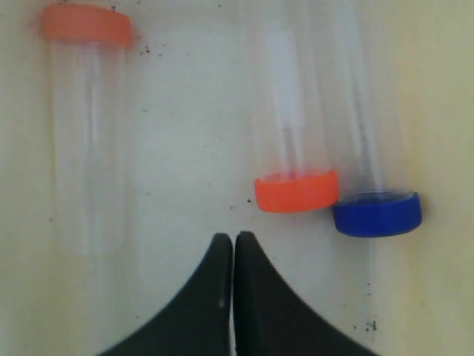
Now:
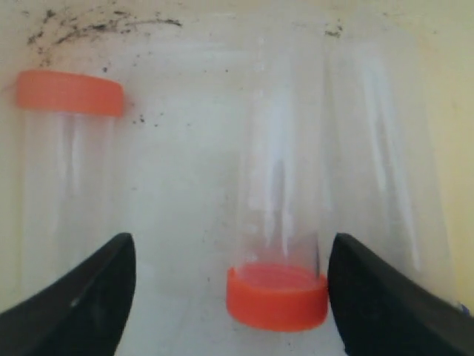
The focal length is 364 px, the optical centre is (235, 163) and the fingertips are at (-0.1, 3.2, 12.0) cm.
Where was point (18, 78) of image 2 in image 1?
[42, 12]
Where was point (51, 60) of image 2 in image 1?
[68, 0]
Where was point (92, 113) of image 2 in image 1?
[107, 42]
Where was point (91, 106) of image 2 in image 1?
[105, 35]
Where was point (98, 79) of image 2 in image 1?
[111, 11]
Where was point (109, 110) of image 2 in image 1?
[121, 39]
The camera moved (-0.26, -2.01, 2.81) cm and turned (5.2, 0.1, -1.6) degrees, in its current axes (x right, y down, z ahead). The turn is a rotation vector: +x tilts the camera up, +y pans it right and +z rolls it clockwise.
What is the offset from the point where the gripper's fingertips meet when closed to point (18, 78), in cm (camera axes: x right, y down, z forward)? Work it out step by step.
In image 1: (42, 12)
Lens distortion: small
Corrected for the turn = (42, 12) rotated by (-5.2, -0.1, 1.6) degrees = (51, 44)
Shift in y = 44 - 78 = -34 px
Pixels from centre = 44 - 163 = -119 px
Depth = (focal length * move down - pixels from centre * move ahead) / shift = (364 * (-2.01) - (-119) * 2.81) / (-34) = (-731.64 - (-334.39)) / (-34) = -397.25 / (-34) = 11.7 cm
Right of the camera = (x - centre x) * depth / focal length = (18 - 235) * 11.7 / 364 = -7.0 cm
Down from the camera = (y - centre y) * depth / focal length = (78 - 163) * 11.7 / 364 = -2.7 cm
From the fingertips = (right, down, depth) - fingertips = (-7.0, -2.7, 11.7) - (-0.1, 3.2, 12.0) = (-6.9, -5.9, -0.3) cm
Between the fingers? no
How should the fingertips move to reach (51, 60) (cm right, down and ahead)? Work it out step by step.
In image 1: (68, 0)
Lens distortion: small
Corrected for the turn = (68, 0) rotated by (-5.2, -0.1, 1.6) degrees = (77, 34)
Shift in x = 77 - 51 = 26 px
Pixels from centre = 77 - 235 = -158 px
Depth = (focal length * move right - pixels from centre * move ahead) / shift = (364 * (-0.26) - (-158) * 2.81) / 26 = (-94.64 - (-443.98)) / 26 = 349.34 / 26 = 13.4 cm
Right of the camera = (x - centre x) * depth / focal length = (51 - 235) * 13.4 / 364 = -6.8 cm
Down from the camera = (y - centre y) * depth / focal length = (60 - 163) * 13.4 / 364 = -3.8 cm
From the fingertips = (right, down, depth) - fingertips = (-6.8, -3.8, 13.4) - (-0.1, 3.2, 12.0) = (-6.7, -7.0, 1.4) cm
Between the fingers? no
